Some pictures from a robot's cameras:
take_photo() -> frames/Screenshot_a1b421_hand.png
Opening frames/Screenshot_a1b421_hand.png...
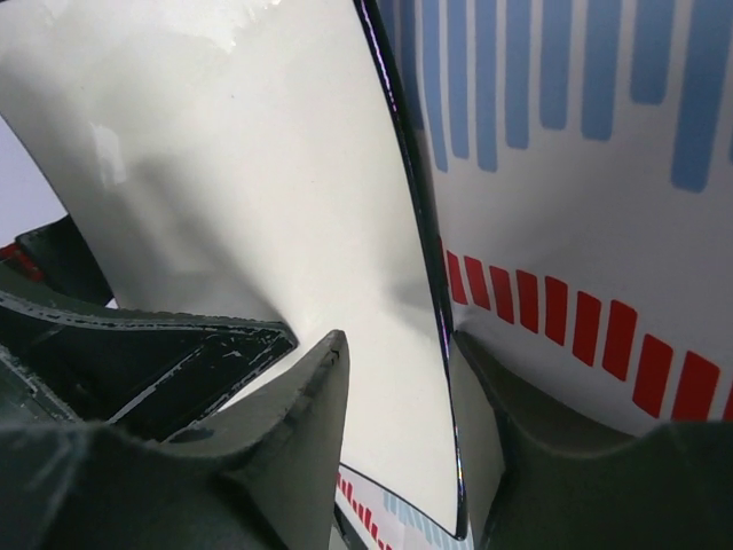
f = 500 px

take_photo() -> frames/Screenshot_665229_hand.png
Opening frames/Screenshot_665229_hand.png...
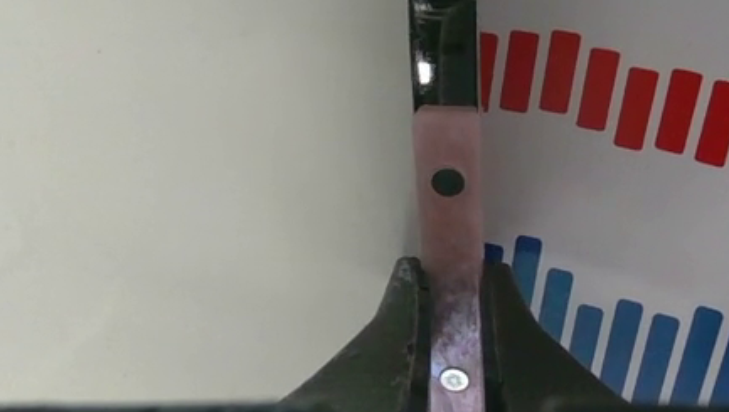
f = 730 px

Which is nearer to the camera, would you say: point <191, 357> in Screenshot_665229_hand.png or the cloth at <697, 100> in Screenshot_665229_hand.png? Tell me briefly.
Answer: the cloth at <697, 100> in Screenshot_665229_hand.png
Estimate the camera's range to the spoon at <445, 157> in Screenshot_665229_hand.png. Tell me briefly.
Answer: Close to 122 mm.
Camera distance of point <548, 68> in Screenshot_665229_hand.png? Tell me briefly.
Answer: It's roughly 143 mm from the lens.
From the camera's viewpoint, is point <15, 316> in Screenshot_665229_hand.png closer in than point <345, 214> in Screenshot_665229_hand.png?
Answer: No
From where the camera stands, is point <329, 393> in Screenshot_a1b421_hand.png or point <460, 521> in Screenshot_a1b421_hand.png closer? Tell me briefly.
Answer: Point <329, 393> in Screenshot_a1b421_hand.png is closer.
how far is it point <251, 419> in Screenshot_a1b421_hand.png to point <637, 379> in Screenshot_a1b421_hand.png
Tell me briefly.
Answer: 73 mm
